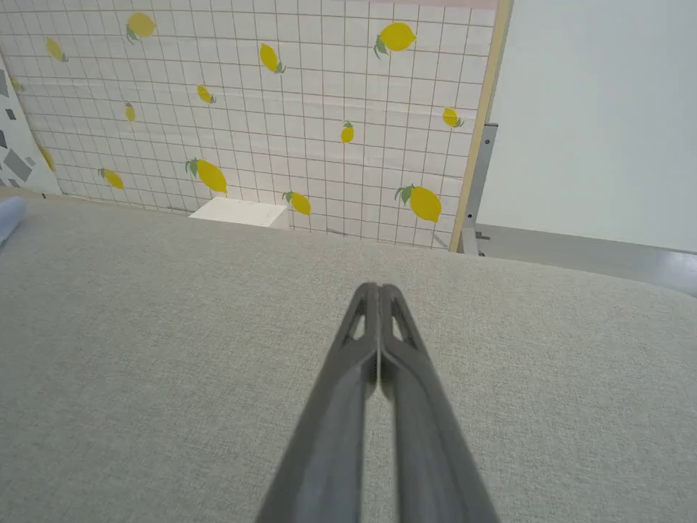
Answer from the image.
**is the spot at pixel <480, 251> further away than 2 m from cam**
no

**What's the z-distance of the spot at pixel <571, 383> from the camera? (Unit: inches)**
10.6 in

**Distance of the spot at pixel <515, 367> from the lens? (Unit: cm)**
27.9 cm

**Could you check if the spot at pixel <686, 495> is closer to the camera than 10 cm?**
no

